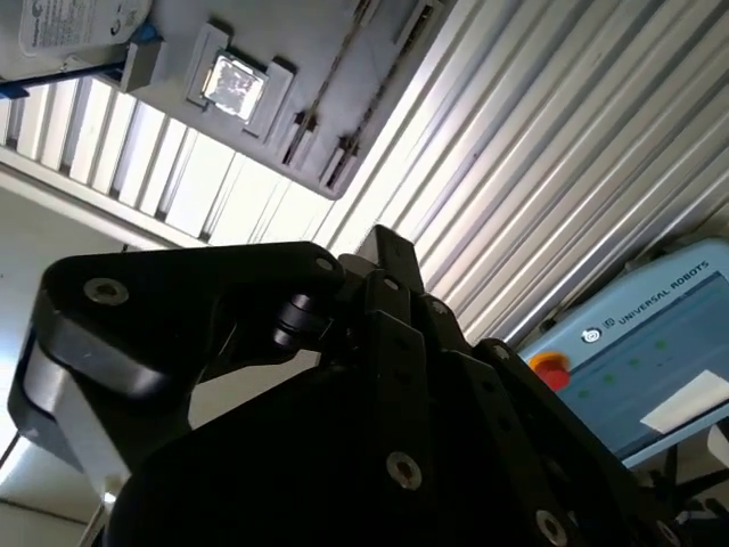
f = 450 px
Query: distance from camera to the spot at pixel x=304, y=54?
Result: Roughly 0.306 m from the viewpoint.
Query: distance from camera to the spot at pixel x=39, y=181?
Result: Roughly 0.370 m from the viewpoint.
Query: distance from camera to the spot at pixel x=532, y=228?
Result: Roughly 0.381 m from the viewpoint.
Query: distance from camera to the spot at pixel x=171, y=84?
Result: Roughly 0.318 m from the viewpoint.
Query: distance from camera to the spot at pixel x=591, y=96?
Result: Roughly 0.325 m from the viewpoint.
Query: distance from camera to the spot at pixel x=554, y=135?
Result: Roughly 0.340 m from the viewpoint.
